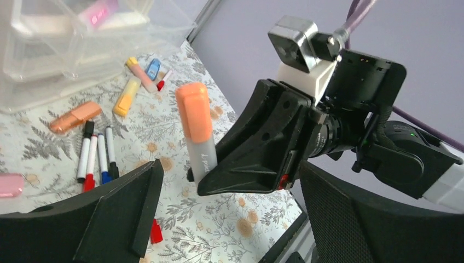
- If the camera were centred on the yellow highlighter at (x=121, y=108) and should pan to centre the pink highlighter at (x=12, y=181), which pan direction would be an error, right or left?
- right
- To bring the pink highlighter at (x=12, y=181) toward the yellow highlighter at (x=121, y=108), should the gripper drag it rightward in the image?
- yes
